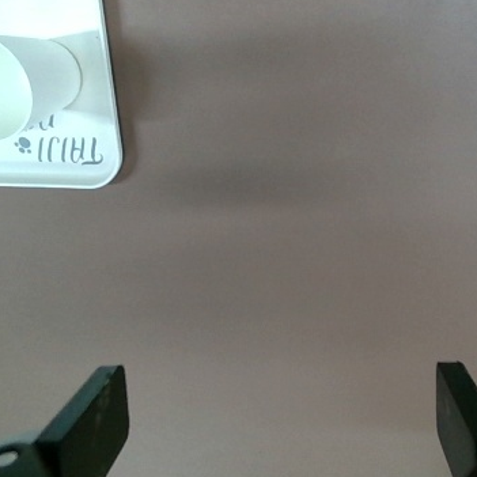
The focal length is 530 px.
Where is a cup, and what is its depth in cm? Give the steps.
Location: (0, 83)
Endpoints: (7, 36), (7, 137)
Size in the image = 137 − 36 = 101 px
Physical size ≈ 7.2 cm
Distance = focal length × physical size ÷ size in the image = 530 × 7.2 ÷ 101 = 37.8 cm
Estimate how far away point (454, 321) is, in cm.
45.9
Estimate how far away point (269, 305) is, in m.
0.48
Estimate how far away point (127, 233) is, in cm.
47.6
